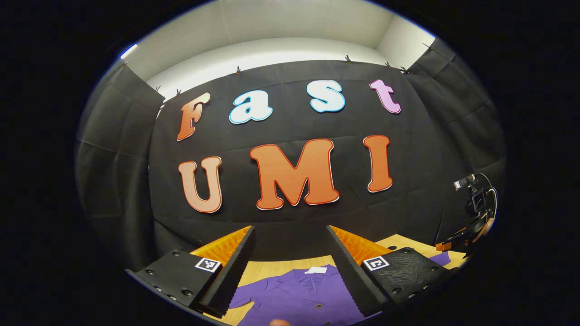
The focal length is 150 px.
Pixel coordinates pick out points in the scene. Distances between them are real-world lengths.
How distant is pixel (190,110) from pixel (183,160)? Roughly is fine. around 0.41 m
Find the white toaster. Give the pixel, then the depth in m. There isn't a white toaster in this view.
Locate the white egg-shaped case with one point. I can't tell, because I don't see any white egg-shaped case.
What is the distance between the camera and the table at (272,267)? Roughly is fine. around 0.65 m
